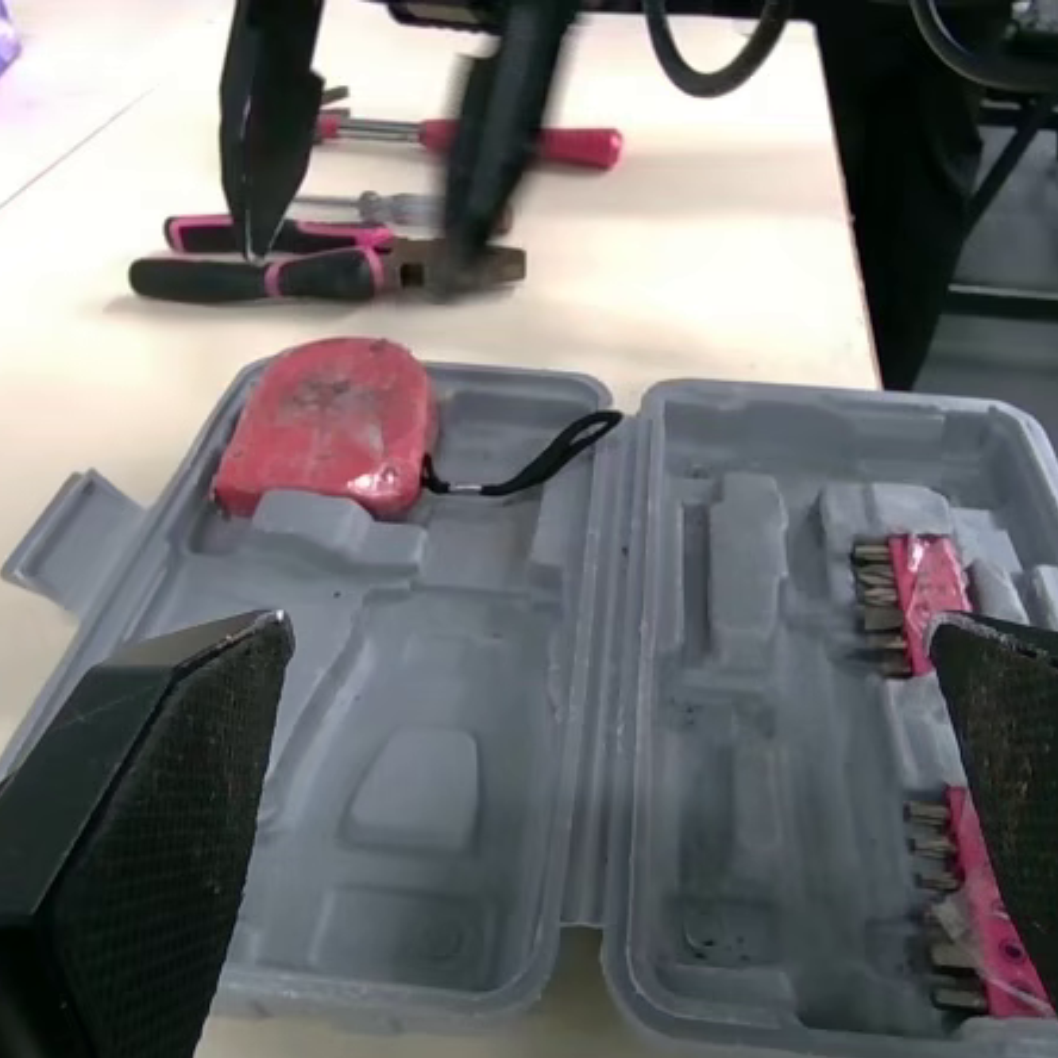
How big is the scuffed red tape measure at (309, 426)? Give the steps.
True span ~ 5.9 cm
Endpoints: (237, 425), (438, 428)
Apparent span = sqrt((438 - 237)**2 + (428 - 425)**2) = 201 px
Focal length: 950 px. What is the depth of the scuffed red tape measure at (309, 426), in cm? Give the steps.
Depth = focal length * true span / apparent span = 950 * 5.9 / 201 = 27.9 cm
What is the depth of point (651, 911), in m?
0.180
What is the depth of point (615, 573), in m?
0.240
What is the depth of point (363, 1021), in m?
0.168
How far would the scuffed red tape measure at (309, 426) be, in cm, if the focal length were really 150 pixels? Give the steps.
Depth = focal length * true span / apparent span = 150 * 5.9 / 201 = 4.4 cm
